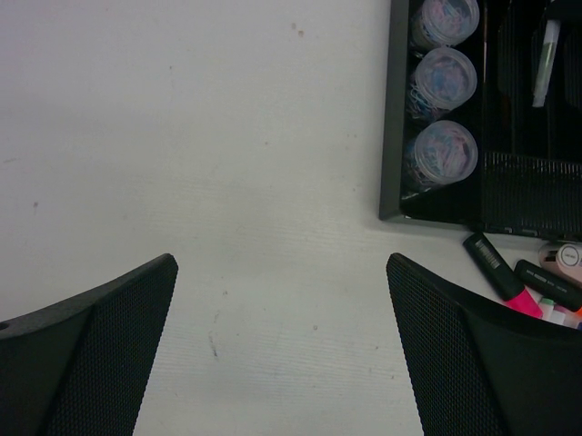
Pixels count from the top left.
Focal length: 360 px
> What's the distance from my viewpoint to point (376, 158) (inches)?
14.7 in
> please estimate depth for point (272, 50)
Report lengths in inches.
14.7 in
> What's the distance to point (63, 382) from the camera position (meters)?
0.081 m
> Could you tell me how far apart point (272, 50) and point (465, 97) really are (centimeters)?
20.2 cm
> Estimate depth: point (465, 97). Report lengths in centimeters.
34.3 cm
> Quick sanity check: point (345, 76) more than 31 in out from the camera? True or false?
false
